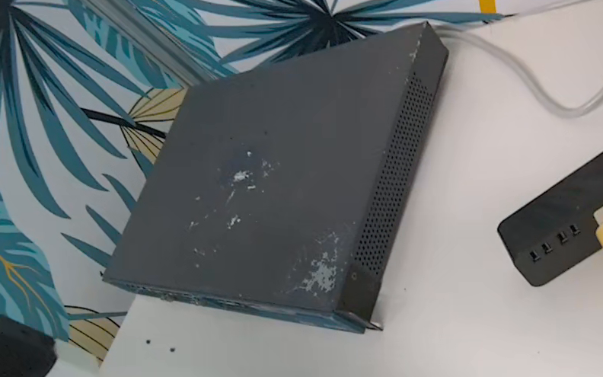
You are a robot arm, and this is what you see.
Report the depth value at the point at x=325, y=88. 589 mm
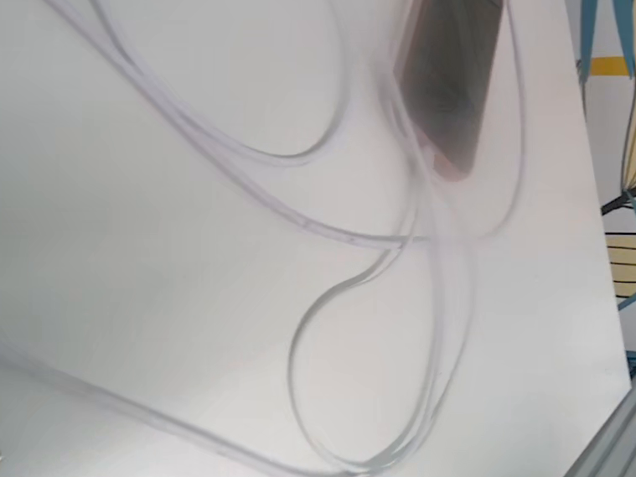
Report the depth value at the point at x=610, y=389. 456 mm
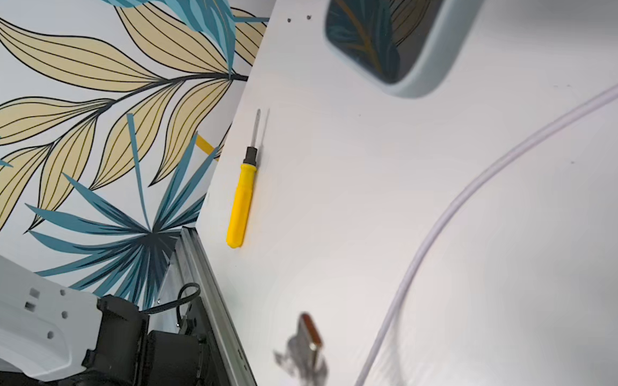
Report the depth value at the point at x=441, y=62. 95 mm
